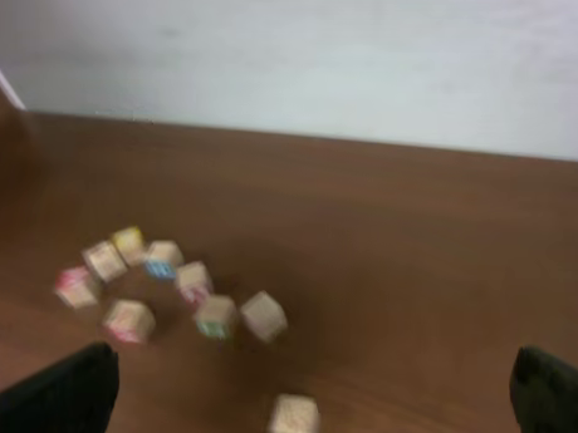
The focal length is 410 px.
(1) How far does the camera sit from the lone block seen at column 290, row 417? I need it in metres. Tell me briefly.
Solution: 0.330m, roughly.
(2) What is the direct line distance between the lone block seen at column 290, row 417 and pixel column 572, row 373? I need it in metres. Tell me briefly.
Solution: Looks like 0.293m.
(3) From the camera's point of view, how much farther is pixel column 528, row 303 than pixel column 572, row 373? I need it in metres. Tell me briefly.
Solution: Something like 0.324m.
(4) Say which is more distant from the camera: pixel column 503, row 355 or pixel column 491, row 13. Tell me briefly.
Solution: Pixel column 491, row 13, I'd say.
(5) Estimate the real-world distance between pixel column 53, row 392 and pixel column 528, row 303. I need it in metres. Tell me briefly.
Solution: 0.434m or so.
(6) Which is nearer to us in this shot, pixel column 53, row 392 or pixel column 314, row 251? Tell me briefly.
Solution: Pixel column 53, row 392, I think.
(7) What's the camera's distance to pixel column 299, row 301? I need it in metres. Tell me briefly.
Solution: About 0.450m from the camera.
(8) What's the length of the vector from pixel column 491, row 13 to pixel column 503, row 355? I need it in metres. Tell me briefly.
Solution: 0.390m
